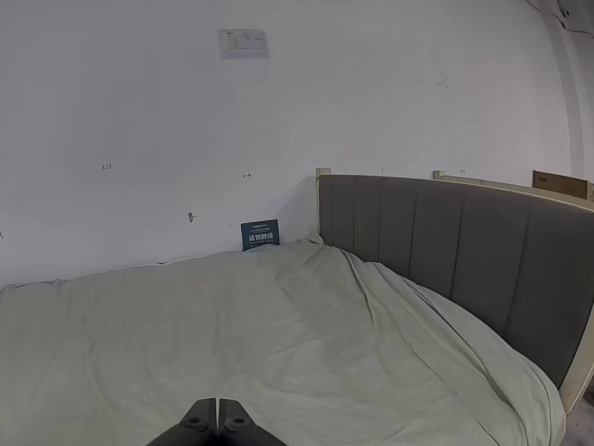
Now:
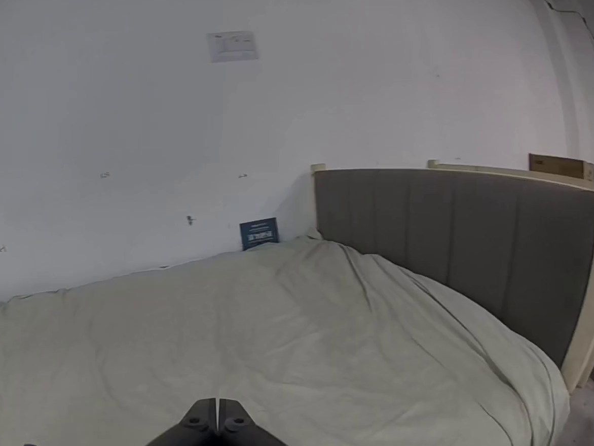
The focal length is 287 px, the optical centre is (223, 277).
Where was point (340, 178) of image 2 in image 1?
[345, 184]
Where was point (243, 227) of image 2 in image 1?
[244, 227]
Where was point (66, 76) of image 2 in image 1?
[74, 65]
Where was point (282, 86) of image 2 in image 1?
[292, 87]
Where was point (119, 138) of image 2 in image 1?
[124, 130]
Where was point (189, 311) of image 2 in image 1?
[187, 310]
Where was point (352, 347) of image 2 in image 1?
[352, 357]
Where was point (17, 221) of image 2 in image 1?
[16, 209]
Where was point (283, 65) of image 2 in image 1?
[294, 66]
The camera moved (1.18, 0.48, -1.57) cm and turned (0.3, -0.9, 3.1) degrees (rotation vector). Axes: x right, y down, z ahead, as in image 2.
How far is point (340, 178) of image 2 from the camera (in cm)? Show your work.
Same point in image 1: (345, 184)
Lens distortion: too large to triangulate
Depth ≈ 95.7 cm
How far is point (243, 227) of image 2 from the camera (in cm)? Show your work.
Same point in image 1: (244, 227)
Lens distortion: small
Corrected for the turn = (244, 227) rotated by (-0.3, 0.9, -3.1) degrees = (246, 227)
Parallax in x = 246 - 243 = 3 px, too small to triangulate
Depth ≈ 131.7 cm
